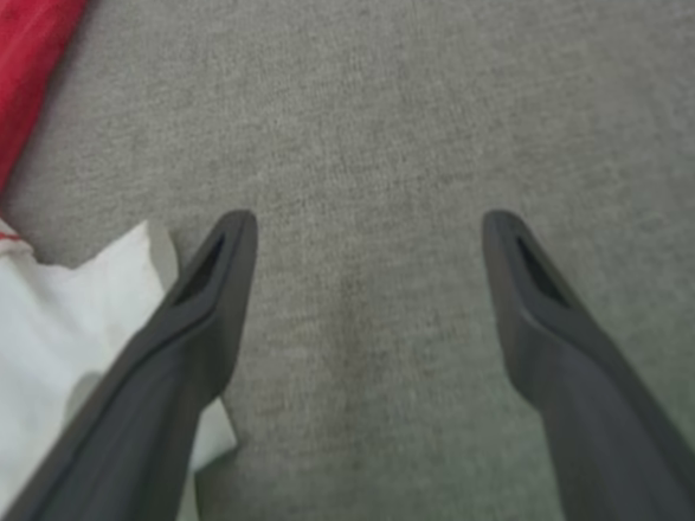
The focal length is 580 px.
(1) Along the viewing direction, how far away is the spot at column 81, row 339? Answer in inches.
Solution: 5.0 inches.
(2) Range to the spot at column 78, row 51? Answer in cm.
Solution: 20.4 centimeters.
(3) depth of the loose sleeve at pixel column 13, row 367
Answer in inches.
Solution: 5.1 inches.
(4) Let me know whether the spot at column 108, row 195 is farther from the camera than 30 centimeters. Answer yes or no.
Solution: No.
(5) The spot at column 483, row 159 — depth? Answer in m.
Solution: 0.139 meters.
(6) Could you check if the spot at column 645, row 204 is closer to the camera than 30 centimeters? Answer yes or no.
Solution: Yes.
